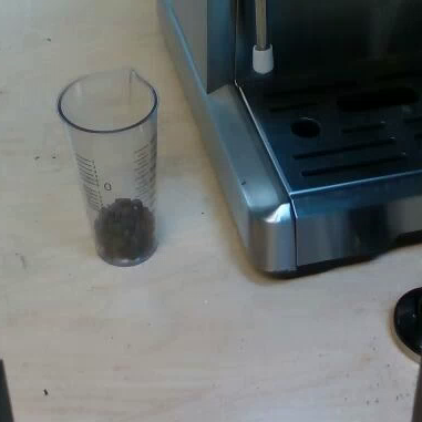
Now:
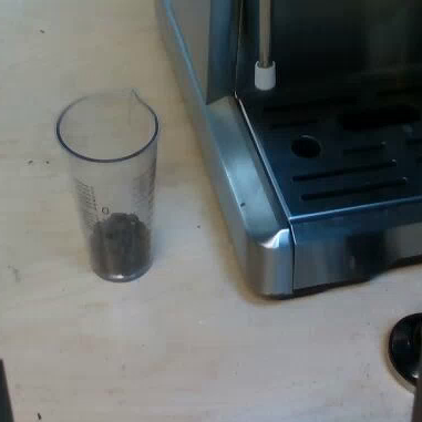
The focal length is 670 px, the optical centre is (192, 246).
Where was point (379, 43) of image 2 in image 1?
[375, 29]
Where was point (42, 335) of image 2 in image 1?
[48, 316]
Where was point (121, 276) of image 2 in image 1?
[126, 260]
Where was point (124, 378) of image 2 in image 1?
[130, 355]
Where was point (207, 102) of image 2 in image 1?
[208, 91]
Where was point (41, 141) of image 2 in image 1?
[48, 138]
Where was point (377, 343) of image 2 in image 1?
[382, 318]
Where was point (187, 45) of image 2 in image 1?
[188, 40]
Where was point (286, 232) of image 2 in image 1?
[287, 206]
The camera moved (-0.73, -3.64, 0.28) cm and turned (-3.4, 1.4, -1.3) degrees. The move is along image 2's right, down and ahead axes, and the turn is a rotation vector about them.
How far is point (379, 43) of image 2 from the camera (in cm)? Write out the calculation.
Match in image 1: (375, 29)
Lens distortion: small
With the camera's turn undone = (375, 29) rotated by (3.4, -1.4, 1.3) degrees = (367, -10)
Disparity in y = -10 - 43 = -53 px
Pixels from centre = -10 - 246 = -256 px
Depth = (focal length · move down - pixels from centre · move ahead) / disparity = (670 · (-3.64) - (-256) · 0.28) / (-53) = (-2438.8 - (-71.68)) / (-53) = -2367.12 / (-53) = 44.7 cm
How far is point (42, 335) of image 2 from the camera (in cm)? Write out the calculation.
Match in image 1: (48, 316)
Lens distortion: small
With the camera's turn undone = (48, 316) rotated by (3.4, -1.4, 1.3) degrees = (30, 273)
Disparity in y = 273 - 335 = -62 px
Pixels from centre = 273 - 246 = 27 px
Depth = (focal length · move down - pixels from centre · move ahead) / disparity = (670 · (-3.64) - 27 · 0.28) / (-62) = (-2438.8 - 7.56) / (-62) = -2446.36 / (-62) = 39.5 cm
